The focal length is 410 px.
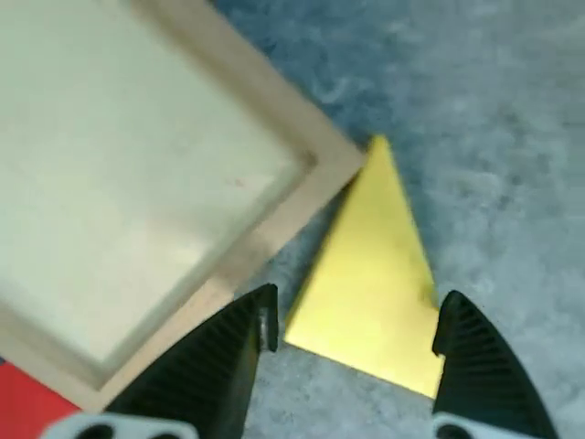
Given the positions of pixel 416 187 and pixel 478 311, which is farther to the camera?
pixel 416 187

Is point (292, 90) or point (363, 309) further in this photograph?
point (363, 309)

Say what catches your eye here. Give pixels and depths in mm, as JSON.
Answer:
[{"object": "yellow triangle", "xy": [371, 274], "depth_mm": 129}]

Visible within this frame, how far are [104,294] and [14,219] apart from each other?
3.4 cm

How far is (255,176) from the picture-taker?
0.119m

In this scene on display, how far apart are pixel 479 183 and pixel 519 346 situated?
6.3cm

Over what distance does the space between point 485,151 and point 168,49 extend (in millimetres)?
96

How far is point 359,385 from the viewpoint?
149 millimetres

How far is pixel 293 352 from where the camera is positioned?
14.4 centimetres

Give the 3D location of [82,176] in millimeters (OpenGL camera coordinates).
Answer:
(-64, 12, -121)

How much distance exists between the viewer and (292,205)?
118 mm

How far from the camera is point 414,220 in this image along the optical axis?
0.428 feet

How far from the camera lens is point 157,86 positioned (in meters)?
0.114

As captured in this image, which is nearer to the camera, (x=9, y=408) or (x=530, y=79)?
(x=530, y=79)

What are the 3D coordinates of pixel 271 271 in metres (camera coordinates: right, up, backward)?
(-0.010, -0.017, -0.134)

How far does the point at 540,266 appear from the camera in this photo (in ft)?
0.451

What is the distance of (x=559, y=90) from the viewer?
0.121 meters

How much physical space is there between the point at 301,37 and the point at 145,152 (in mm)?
55
